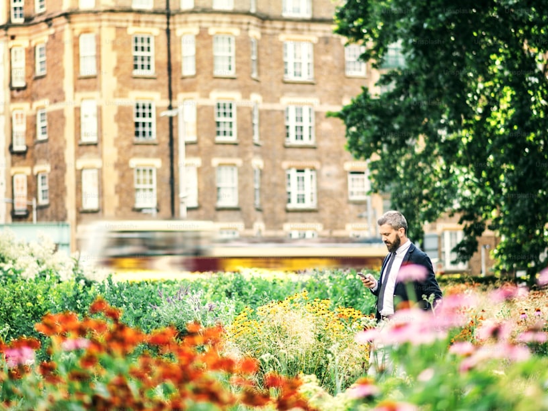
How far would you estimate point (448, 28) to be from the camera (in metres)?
24.2

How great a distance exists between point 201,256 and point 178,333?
20.0 m

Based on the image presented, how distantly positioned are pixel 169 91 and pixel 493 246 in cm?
2144

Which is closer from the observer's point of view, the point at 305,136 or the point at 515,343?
the point at 515,343

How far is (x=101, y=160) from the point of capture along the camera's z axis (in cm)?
4866

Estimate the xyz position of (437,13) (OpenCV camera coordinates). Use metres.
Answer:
(4.37, -5.13, 23.79)

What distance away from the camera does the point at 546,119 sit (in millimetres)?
22865

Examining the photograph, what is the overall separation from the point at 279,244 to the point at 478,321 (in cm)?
2261

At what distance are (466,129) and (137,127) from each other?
89.8 feet

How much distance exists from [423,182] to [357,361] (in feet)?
65.4

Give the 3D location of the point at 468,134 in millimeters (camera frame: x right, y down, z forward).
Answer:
(5824, -2118, 26580)

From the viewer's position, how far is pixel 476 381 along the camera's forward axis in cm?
431

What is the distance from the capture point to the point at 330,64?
175 feet

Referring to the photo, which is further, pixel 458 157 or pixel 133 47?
pixel 133 47

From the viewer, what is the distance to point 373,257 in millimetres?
35043

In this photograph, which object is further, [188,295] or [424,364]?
[188,295]

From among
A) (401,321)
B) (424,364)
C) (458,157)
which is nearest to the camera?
(424,364)

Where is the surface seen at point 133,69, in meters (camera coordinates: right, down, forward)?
(-7.86, -7.61, 49.60)

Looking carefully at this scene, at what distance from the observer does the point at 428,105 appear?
2622cm

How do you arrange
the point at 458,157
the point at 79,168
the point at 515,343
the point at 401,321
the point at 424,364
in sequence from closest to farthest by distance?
the point at 424,364 → the point at 401,321 → the point at 515,343 → the point at 458,157 → the point at 79,168

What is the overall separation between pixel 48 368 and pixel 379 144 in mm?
24272

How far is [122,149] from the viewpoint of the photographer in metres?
48.9

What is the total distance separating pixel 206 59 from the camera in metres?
49.3
